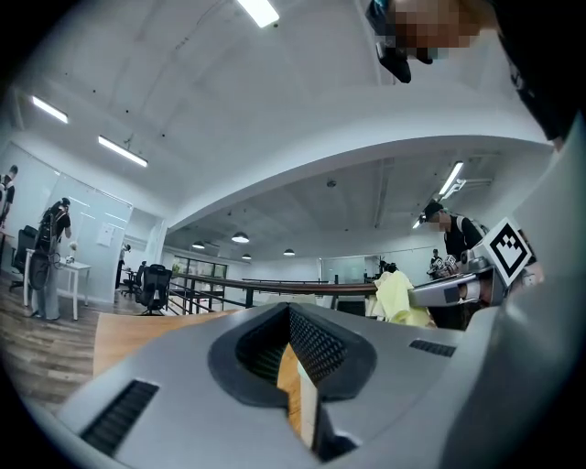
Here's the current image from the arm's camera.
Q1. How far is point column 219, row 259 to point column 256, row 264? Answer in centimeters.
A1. 173 cm

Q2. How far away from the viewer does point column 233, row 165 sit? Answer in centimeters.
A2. 210 cm

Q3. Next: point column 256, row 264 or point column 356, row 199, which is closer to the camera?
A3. point column 356, row 199

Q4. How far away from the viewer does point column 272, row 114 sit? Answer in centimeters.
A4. 189 cm

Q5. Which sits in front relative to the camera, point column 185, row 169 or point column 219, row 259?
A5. point column 185, row 169

